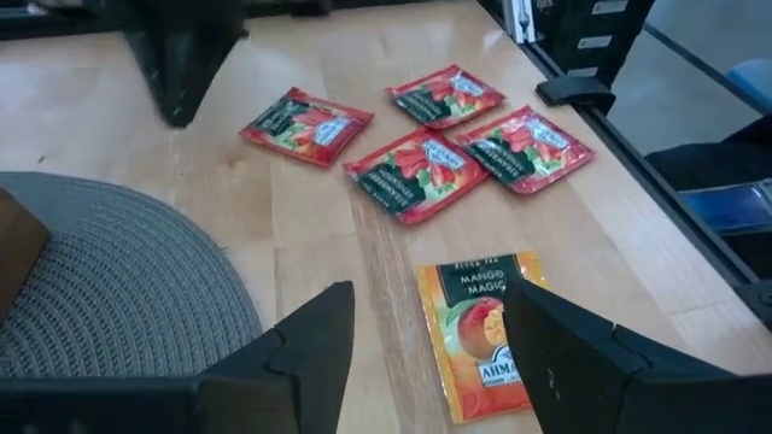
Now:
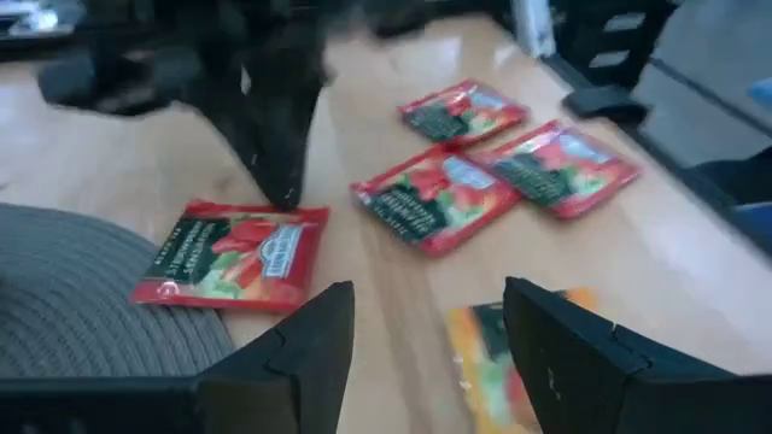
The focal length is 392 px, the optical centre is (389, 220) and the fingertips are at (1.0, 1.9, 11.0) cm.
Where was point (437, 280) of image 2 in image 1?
[412, 244]
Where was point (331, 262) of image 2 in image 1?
[326, 228]
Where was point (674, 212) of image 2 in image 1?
[619, 190]
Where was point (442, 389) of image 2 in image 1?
[410, 328]
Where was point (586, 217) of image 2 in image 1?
[542, 194]
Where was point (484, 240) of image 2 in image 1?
[454, 212]
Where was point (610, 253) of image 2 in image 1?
[558, 225]
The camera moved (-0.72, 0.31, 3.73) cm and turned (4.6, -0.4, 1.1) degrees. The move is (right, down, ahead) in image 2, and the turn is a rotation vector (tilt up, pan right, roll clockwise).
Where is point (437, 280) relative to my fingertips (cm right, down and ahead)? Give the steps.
Same point in image 1: (412, 244)
Lens distortion: small
Corrected for the turn = (412, 244) rotated by (-4.6, 0.4, -1.1) degrees = (416, 275)
Disparity in x = 416 - 437 = -21 px
Pixels from centre = 416 - 389 = 27 px
Depth = (focal length · move right - pixels from centre · move ahead) / disparity = (392 · (-0.72) - 27 · 3.73) / (-21) = (-282.24 - 100.71) / (-21) = -382.95 / (-21) = 18.2 cm
Right of the camera = (x - centre x) · depth / focal length = (437 - 389) · 18.2 / 392 = 2.2 cm
Down from the camera = (y - centre y) · depth / focal length = (280 - 220) · 18.2 / 392 = 2.8 cm
Offset = (right, down, depth) - fingertips = (2.2, 2.8, 18.2) - (1.0, 1.9, 11.0) = (1.2, 0.9, 7.2) cm
Would the fingertips close on that exact spot? no
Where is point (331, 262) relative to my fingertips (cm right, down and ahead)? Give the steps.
Same point in image 1: (326, 228)
Lens distortion: small
Corrected for the turn = (326, 228) rotated by (-4.6, 0.4, -1.1) degrees = (329, 261)
Disparity in x = 329 - 331 = -2 px, too small to triangulate
Depth by eye ≈ 18.7 cm
Right of the camera = (x - centre x) · depth / focal length = (331 - 389) · 18.7 / 392 = -2.8 cm
Down from the camera = (y - centre y) · depth / focal length = (262 - 220) · 18.7 / 392 = 2.0 cm
Offset = (right, down, depth) - fingertips = (-2.8, 2.0, 18.7) - (1.0, 1.9, 11.0) = (-3.8, 0.1, 7.7) cm
Would the fingertips close on that exact spot? no
